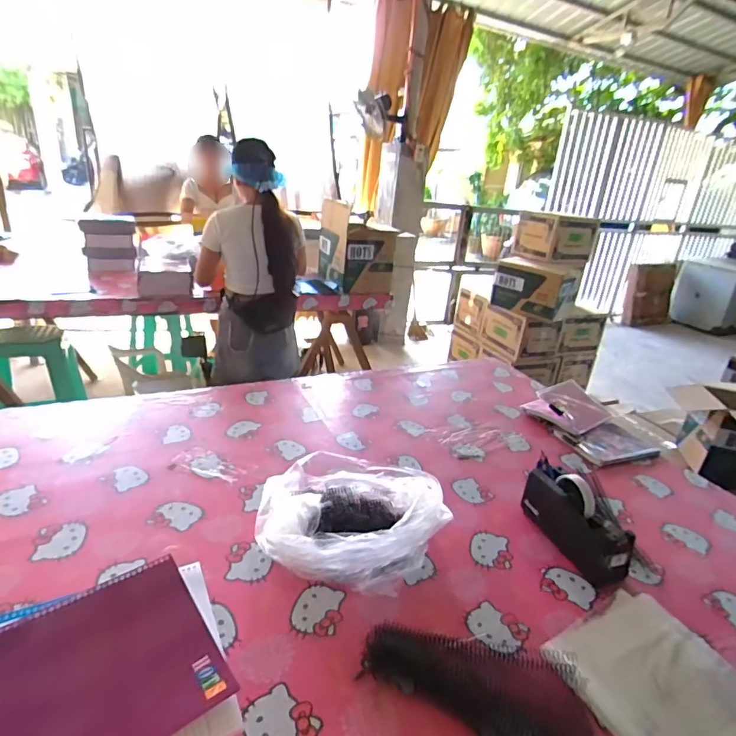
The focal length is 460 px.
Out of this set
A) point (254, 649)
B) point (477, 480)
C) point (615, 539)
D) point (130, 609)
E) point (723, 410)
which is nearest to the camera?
point (130, 609)

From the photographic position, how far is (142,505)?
0.82m

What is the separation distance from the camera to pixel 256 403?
1205 mm

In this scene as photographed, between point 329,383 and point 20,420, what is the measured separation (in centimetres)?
74.1

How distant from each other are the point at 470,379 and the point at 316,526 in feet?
2.86

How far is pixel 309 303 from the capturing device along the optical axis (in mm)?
2288

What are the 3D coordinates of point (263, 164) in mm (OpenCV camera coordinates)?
(-380, -742, 1685)

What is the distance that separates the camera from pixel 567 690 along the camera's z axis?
1.953ft

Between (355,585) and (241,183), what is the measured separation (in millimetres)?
1515

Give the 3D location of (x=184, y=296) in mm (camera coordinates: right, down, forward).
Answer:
(-808, -314, 2034)

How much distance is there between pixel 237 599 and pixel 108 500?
328 millimetres

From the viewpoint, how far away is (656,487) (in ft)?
3.44

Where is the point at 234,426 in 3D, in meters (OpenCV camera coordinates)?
(-0.313, 0.137, 1.086)

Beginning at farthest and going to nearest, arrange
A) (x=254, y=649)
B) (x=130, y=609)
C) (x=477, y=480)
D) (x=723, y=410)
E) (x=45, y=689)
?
1. (x=723, y=410)
2. (x=477, y=480)
3. (x=254, y=649)
4. (x=130, y=609)
5. (x=45, y=689)

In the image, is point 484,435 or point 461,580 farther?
point 484,435

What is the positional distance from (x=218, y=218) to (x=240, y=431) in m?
0.96

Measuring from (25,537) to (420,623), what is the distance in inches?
24.87

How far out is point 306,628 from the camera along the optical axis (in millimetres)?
641

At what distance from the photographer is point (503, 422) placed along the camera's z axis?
1.25m

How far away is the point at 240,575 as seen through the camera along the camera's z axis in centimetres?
70.9

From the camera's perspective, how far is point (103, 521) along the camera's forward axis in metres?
0.78

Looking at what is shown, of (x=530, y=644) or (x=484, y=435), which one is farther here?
(x=484, y=435)

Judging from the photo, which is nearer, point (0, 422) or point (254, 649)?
point (254, 649)
